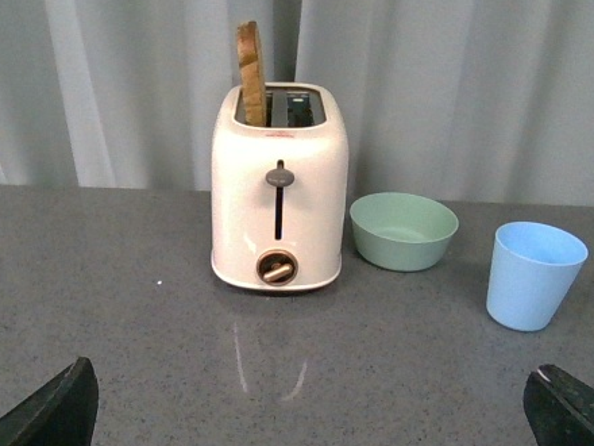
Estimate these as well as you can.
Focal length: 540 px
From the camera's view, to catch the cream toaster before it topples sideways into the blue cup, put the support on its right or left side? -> right
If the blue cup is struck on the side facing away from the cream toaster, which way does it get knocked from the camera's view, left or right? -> left
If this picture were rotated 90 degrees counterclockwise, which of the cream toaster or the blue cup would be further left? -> the cream toaster
